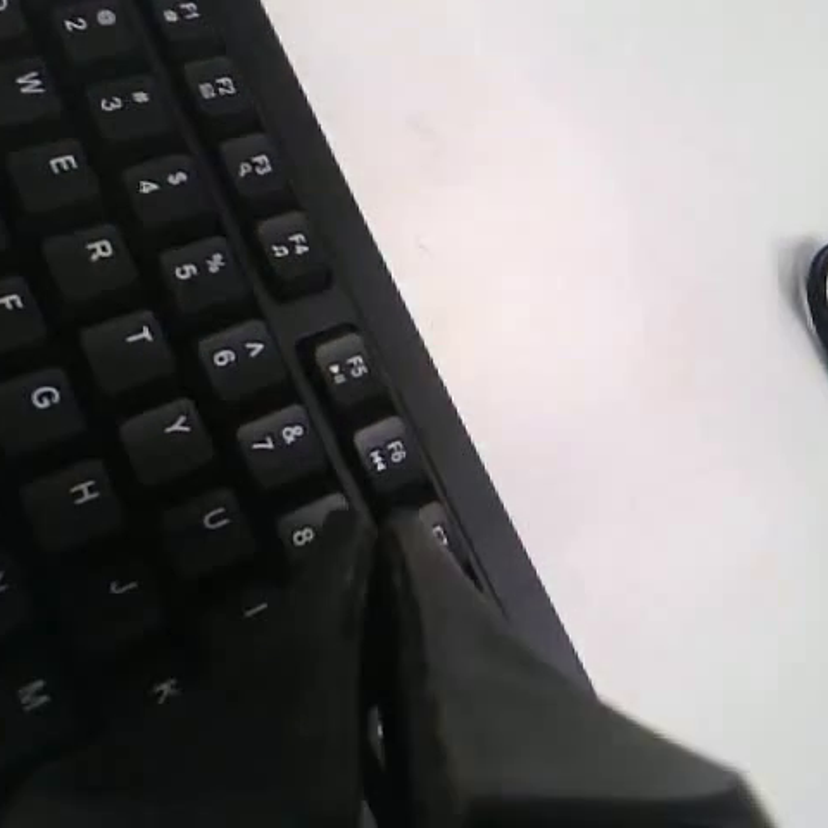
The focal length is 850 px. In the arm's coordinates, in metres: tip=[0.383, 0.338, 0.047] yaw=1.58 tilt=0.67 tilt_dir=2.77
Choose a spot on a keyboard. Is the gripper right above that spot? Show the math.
Keyboard: pixel (119, 352)
Spot straight below the gripper: (307, 612)
Gap right in the picture ≈ -0.038 m
Gap up in the picture ≈ 0.046 m
Picture right, in the arm's axes = (cos(yaw), sin(yaw)) = (cos(1.58), sin(1.58)) = (-0.009, 1.000)
Picture up, in the arm's axes = (-sin(yaw), cos(yaw)) = (-1.000, -0.009)
Move = gap right × picture right + gap up × picture up = -0.038 × (-0.009, 1.000) + 0.046 × (-1.000, -0.009) = (-0.046, -0.038) m
Goal = tip + move = (0.383, 0.338) + (-0.046, -0.038) = (0.337, 0.300) m
Distance to move = √((-0.046)² + (-0.038)²) = 0.060 m
Lined up (within 0.02 m)? 0.060 ≥ 0.02, so no
